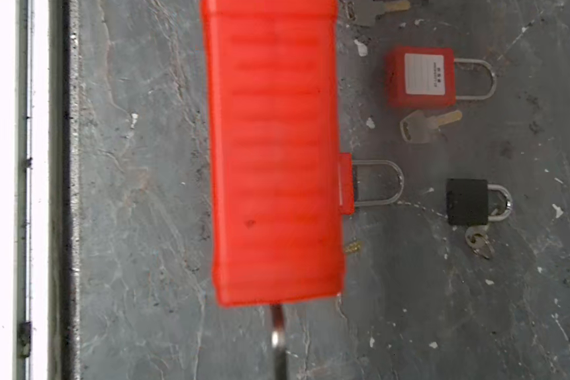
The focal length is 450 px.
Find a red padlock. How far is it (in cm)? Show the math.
Location: (420, 69)
Endpoints: (440, 107), (442, 48)
Size in the image = √((442 - 440)² + (107 - 48)²) = 59 px
Physical size ≈ 4.0 cm
Depth = focal length × physical size / size in the image = 450 × 4.0 / 59 = 30.5 cm
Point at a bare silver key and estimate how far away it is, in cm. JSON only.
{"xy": [420, 124], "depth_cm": 33.3}
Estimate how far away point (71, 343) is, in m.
0.275
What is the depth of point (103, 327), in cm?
27.5
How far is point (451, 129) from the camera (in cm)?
34.0
